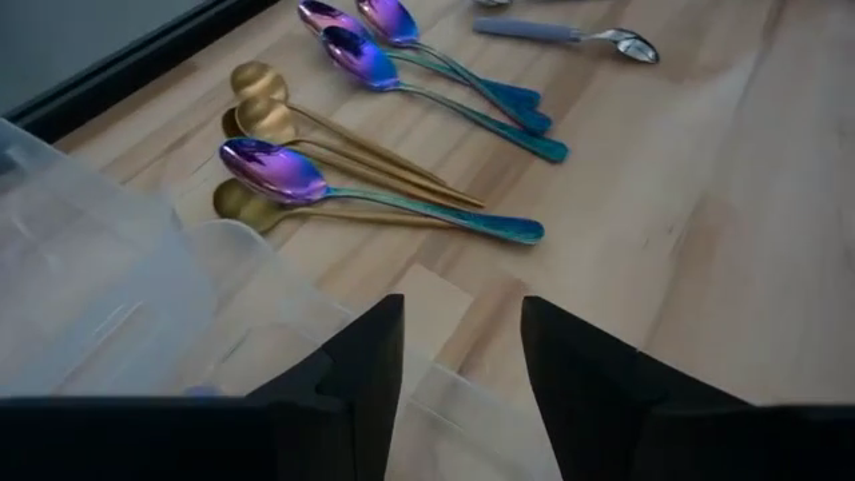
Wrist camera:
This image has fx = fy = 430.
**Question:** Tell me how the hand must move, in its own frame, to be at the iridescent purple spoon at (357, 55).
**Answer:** left by 6.5 cm, up by 7.8 cm, forward by 25.2 cm

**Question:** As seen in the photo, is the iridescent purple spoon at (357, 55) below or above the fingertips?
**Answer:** above

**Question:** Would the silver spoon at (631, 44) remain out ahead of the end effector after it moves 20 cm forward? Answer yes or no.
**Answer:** yes

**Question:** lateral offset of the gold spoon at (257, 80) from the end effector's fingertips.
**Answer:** left by 13.6 cm

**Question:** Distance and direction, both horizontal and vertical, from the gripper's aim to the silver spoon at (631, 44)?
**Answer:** right by 16.6 cm, up by 9.2 cm

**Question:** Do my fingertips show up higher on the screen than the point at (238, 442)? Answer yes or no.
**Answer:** yes

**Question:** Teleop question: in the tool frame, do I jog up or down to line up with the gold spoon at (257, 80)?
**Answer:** up

